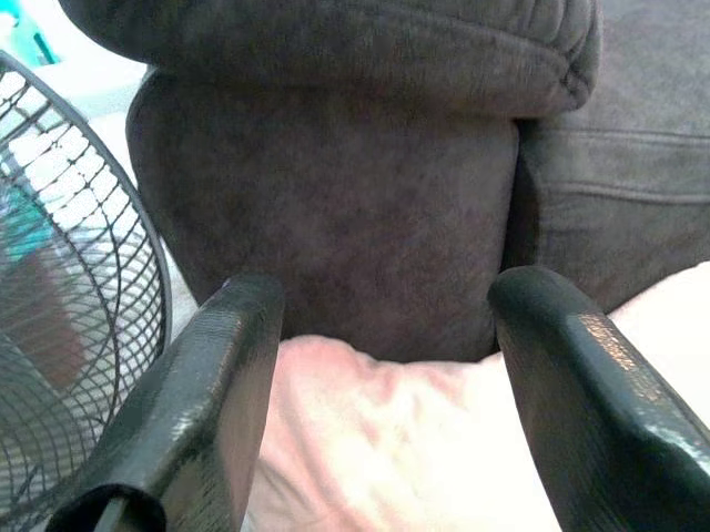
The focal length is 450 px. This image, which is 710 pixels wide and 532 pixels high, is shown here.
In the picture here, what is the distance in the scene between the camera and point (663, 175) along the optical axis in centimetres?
28.8

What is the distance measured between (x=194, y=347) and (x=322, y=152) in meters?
0.18

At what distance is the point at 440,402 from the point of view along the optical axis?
0.28 meters

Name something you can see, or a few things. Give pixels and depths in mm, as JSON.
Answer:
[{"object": "pink fabric", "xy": [387, 443], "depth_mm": 264}]

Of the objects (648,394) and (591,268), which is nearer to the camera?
(648,394)

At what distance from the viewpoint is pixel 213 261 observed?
0.27 metres

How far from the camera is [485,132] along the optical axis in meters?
0.25

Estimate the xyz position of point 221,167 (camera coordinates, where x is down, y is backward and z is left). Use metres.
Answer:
(-0.048, -0.230, 0.070)

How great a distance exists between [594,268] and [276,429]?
235 mm

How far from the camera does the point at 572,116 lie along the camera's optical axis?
27.9 centimetres

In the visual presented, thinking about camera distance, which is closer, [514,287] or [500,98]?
[514,287]

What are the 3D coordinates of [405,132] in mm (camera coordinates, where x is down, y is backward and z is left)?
(-67, -233, -25)

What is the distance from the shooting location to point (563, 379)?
0.07 m

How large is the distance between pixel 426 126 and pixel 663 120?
0.564ft

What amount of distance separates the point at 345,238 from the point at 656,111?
218mm

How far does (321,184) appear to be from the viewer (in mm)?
244

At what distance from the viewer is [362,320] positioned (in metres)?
0.32
